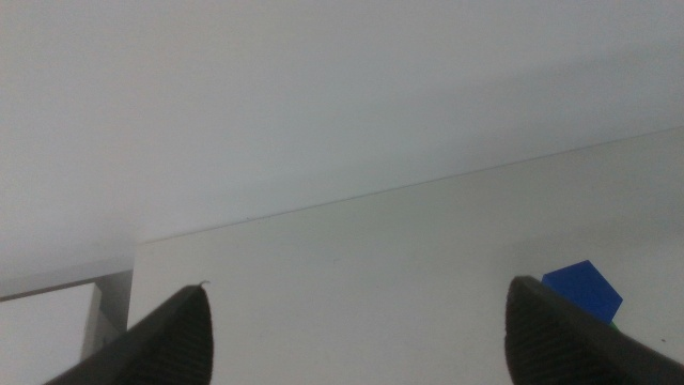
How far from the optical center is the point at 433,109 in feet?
2.265

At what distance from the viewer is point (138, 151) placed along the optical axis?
0.635 m

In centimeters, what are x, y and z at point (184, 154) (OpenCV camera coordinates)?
(-22.0, -5.5, 65.4)

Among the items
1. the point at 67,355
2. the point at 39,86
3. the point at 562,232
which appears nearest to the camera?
the point at 39,86

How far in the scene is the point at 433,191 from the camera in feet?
2.497

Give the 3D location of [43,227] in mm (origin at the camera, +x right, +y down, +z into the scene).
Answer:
(-426, 45, 682)

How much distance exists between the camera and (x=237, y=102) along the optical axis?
24.32 inches

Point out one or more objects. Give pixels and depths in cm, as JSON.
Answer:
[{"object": "blue cube", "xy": [583, 291], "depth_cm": 45.1}]

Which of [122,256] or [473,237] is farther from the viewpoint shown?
[122,256]

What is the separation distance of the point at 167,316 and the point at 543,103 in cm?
72.8

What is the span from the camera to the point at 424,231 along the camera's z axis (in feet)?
2.310

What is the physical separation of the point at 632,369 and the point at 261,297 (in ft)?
1.993

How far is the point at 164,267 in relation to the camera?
70.5 cm

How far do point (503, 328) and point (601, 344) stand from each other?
53.3cm

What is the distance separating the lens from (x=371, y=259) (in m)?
0.677

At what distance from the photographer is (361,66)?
62.2 cm

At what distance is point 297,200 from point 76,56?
13.66 inches

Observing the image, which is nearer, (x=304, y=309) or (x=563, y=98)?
(x=304, y=309)
